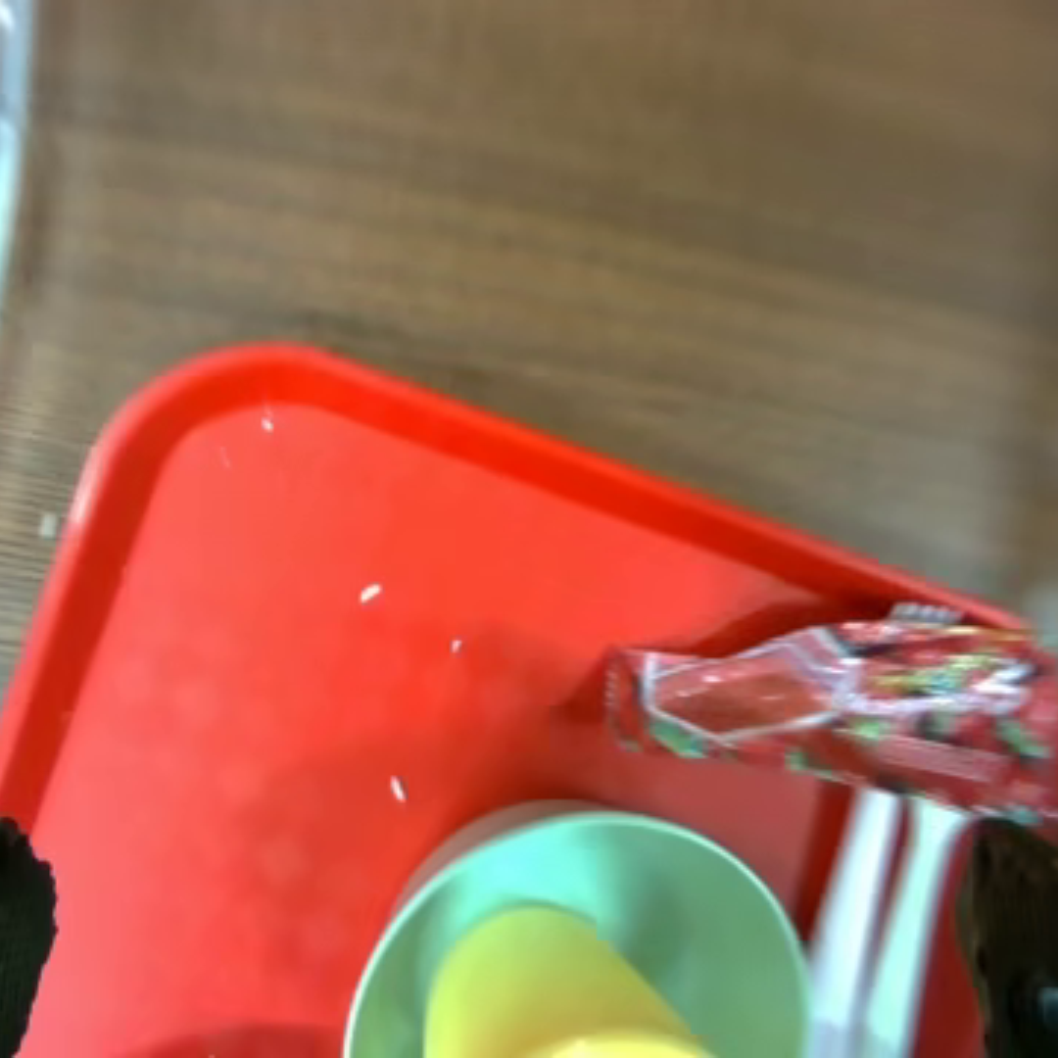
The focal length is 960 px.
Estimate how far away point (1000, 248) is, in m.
0.298
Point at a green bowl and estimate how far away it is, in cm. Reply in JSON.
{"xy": [674, 900], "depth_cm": 26.3}
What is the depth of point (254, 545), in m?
0.261
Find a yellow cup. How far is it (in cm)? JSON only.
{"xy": [539, 994], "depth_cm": 21.6}
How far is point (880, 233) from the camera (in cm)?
29.1
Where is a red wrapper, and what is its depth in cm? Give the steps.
Position in the image: (918, 706)
Opposite edges: (830, 776), (856, 623)
Span in the image = √((856 − 830)² + (776 − 623)²) = 155 px
True span ≈ 4.5 cm
Depth = focal length × true span / span in the image = 960 × 4.5 / 155 = 27.9 cm
